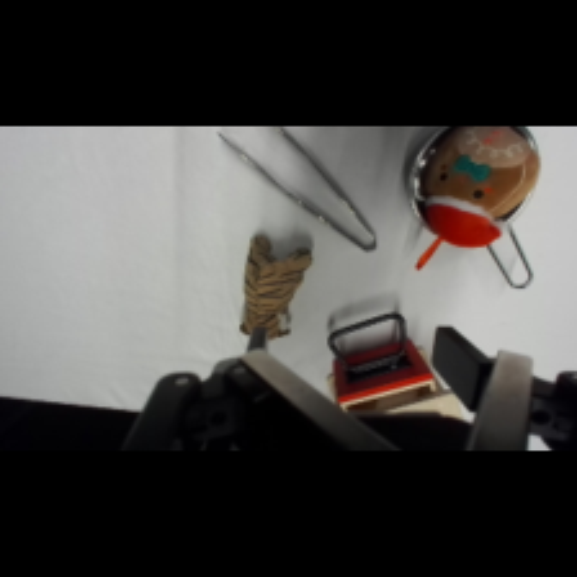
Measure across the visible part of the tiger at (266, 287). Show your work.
Physical span: about 6.1 cm
Edge pixels: (245, 281), (292, 295)
Span in pixels = sqrt((292 - 245)^2 + (295 - 281)^2) = 49 px
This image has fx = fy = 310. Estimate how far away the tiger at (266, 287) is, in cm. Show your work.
Distance from the camera = focal length * physical span / span in pixels = 310 * 6.1 / 49 = 38.6 cm
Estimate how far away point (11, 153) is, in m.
0.401
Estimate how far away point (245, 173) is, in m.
0.398
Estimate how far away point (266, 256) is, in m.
0.382
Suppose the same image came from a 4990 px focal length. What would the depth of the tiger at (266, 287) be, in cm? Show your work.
Distance from the camera = focal length * physical span / span in pixels = 4990 * 6.1 / 49 = 621.2 cm
